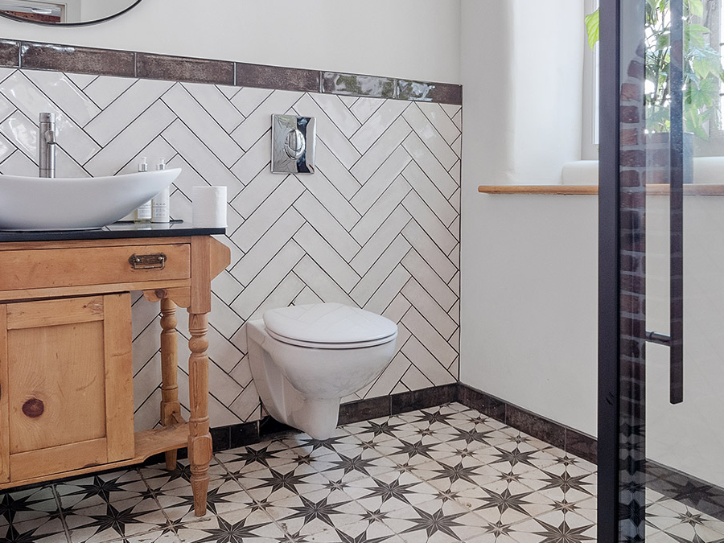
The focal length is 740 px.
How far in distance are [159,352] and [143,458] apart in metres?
0.51

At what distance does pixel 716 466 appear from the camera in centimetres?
119

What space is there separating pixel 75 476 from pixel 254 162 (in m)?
1.19

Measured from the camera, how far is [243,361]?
112 inches

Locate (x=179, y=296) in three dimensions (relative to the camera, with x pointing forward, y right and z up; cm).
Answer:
(221, -51, -6)

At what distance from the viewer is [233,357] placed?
284cm

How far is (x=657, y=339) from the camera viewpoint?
1252 millimetres

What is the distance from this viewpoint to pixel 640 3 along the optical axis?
1.22 meters

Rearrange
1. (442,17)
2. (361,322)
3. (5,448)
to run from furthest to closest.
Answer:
(442,17) → (361,322) → (5,448)

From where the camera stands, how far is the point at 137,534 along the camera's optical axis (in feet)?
7.19

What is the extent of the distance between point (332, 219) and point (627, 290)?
178 centimetres

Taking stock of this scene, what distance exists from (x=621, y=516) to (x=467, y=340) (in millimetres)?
1940

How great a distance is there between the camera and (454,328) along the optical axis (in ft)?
10.9

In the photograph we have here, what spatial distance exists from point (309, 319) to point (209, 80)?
0.95 metres

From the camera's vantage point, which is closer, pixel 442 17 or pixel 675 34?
pixel 675 34

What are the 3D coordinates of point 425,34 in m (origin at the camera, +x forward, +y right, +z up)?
(3.10, 0.28, 1.04)

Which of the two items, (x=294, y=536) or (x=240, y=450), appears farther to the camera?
(x=240, y=450)

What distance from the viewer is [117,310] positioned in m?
2.13

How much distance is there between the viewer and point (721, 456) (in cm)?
119

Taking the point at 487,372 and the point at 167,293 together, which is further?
the point at 487,372

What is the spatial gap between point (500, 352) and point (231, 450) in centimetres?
111

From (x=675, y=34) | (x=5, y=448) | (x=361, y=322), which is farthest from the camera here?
(x=361, y=322)

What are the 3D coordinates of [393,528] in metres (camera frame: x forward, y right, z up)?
(2.16, 0.10, -0.71)
